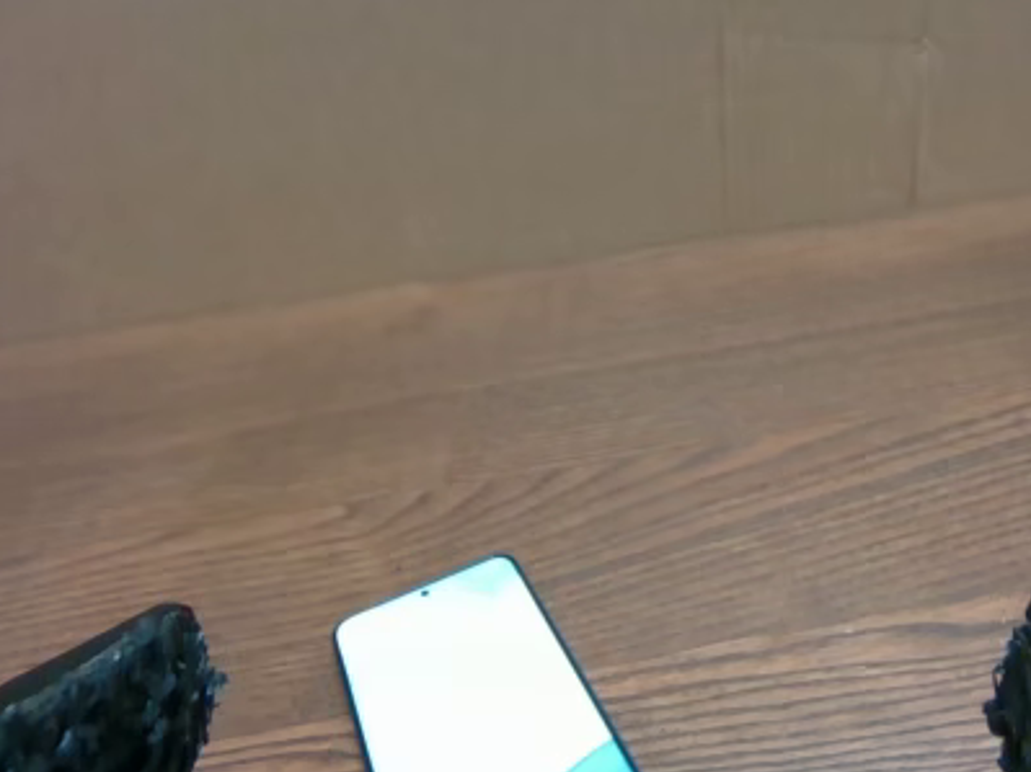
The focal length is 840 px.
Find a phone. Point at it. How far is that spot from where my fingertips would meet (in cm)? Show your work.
Where the fingertips would meet: pixel (610, 653), depth: about 9.5 cm
Phone: pixel (489, 737), depth: about 27.4 cm
Forward = object depth - fingertip depth = 27.4 - 9.5 = 17.9 cm
Right of the fingertips: about -4.1 cm
Down from the fingertips: about 9.1 cm
Straight-line distance = sqrt(forward^2 + right^2 + down^2) = sqrt(17.9^2 + (-4.1)^2 + 9.1^2) = 20.5 cm
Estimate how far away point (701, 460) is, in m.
0.406
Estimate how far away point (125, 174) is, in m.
0.569
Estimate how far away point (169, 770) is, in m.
0.089
